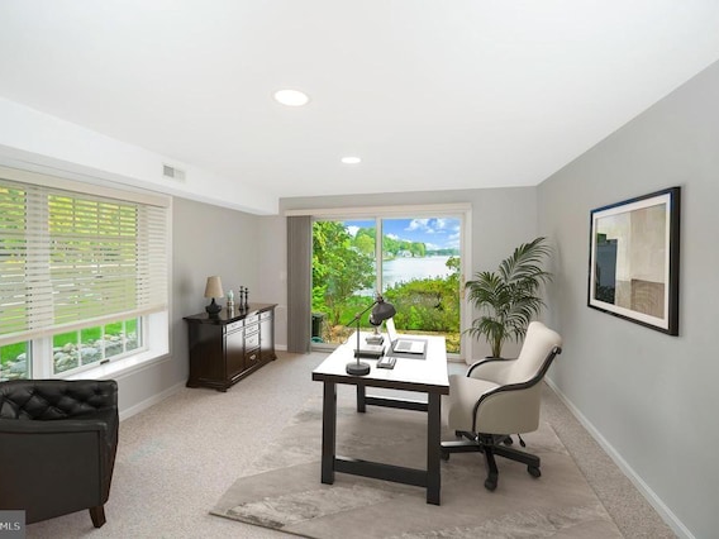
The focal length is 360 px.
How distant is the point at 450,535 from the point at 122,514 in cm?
182

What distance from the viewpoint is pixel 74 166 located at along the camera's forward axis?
2.29 meters

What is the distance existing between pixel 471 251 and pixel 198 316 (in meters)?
3.47

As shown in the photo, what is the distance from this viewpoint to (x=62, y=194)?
8.65 ft

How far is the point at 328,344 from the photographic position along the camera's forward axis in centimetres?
544

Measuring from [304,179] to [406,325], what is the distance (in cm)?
253

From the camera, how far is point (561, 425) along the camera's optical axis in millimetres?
3164

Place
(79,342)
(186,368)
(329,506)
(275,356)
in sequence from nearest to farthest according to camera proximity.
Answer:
(329,506)
(79,342)
(186,368)
(275,356)

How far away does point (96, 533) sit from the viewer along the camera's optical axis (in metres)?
1.83

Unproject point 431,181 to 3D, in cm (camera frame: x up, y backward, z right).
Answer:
(104, -427, 83)

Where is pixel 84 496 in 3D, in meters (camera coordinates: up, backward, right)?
(-1.16, -1.76, -1.41)

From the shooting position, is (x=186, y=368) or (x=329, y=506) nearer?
(x=329, y=506)

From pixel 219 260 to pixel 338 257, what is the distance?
67.7 inches

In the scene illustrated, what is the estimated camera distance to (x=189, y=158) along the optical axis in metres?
3.11

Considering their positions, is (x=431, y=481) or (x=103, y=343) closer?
(x=431, y=481)

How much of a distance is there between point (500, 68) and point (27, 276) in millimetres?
3226

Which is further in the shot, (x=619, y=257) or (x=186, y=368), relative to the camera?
(x=186, y=368)

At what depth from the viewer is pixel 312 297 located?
17.7 feet

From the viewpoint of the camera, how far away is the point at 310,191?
189 inches

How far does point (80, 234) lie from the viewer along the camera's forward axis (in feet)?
9.17

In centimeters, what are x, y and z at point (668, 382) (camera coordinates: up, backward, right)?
(-63, -208, 172)

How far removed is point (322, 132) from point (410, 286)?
3.09 m

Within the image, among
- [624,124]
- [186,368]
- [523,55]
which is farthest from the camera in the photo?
[186,368]
